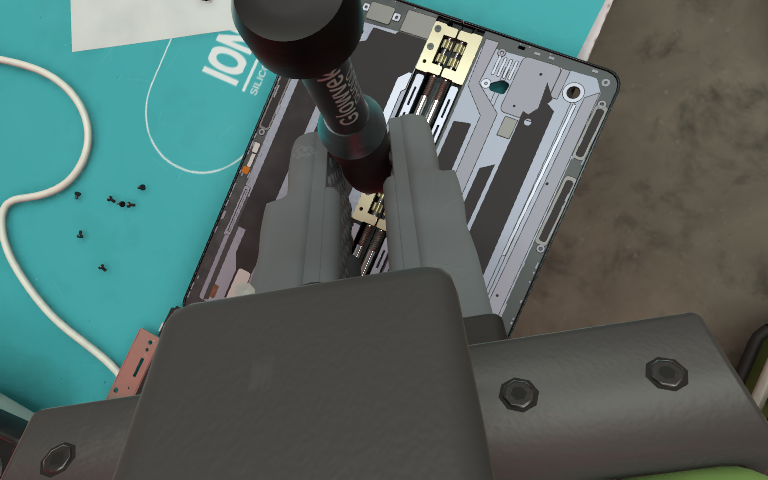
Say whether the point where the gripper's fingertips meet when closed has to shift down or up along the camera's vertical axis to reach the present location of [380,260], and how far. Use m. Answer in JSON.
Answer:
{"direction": "down", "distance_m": 0.030}

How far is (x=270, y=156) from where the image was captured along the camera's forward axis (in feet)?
0.760

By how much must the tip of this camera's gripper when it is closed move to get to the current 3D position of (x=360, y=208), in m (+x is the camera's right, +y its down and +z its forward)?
(-0.005, 0.008, 0.067)

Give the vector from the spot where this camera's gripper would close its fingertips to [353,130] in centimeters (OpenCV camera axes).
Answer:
(-0.2, -0.3, -3.7)

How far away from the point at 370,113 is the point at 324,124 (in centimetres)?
1.1

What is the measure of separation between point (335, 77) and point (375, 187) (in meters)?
0.063

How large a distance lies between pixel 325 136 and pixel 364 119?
11 mm

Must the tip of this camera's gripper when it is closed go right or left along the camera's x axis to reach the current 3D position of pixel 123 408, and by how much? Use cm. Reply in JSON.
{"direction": "left", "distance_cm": 3.2}

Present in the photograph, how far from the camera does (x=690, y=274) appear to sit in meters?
0.898

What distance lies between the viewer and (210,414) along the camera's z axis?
0.048m

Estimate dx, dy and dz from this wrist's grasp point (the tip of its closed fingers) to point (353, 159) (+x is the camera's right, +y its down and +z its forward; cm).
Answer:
(-0.3, 0.2, -2.8)

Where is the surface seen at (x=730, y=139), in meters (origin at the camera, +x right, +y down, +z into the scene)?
(0.565, -0.164, 0.896)

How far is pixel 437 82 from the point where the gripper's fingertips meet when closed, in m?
0.082

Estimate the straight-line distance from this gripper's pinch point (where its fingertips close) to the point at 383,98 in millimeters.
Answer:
75

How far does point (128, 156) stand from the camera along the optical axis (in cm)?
25.2

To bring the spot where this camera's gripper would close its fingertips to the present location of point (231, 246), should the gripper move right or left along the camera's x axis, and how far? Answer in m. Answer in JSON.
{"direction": "left", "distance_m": 0.060}

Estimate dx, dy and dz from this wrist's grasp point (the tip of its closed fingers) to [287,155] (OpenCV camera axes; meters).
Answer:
(-0.036, -0.014, 0.073)

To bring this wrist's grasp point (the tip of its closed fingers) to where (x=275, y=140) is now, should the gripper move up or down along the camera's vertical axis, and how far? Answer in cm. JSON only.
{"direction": "up", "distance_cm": 2.1}

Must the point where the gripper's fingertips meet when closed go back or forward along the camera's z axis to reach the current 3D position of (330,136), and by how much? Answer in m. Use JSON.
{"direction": "back", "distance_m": 0.033}

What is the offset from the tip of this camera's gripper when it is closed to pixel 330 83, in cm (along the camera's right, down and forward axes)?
(-0.5, -0.6, -6.1)
